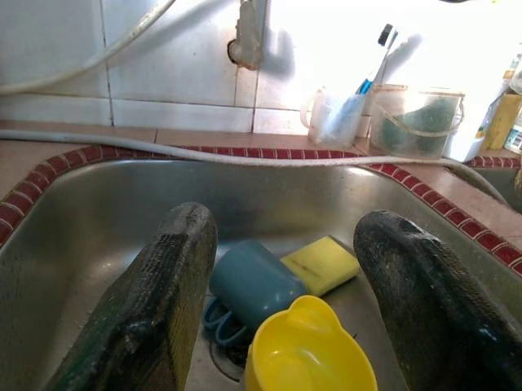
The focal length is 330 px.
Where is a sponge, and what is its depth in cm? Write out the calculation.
Position in the image: (324, 261)
Endpoints: (309, 244), (335, 287)
Apparent span = √((335 − 309)² + (287 − 244)²) = 50 px
True span ≈ 7.0 cm
Distance = focal length × true span / apparent span = 330 × 7.0 / 50 = 46.2 cm
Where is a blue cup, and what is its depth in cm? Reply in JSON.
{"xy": [252, 280], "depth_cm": 34.7}
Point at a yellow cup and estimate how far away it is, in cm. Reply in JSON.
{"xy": [305, 350], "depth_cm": 30.4}
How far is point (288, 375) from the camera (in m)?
0.286
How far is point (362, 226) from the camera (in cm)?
10.2
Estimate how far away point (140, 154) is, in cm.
37.7
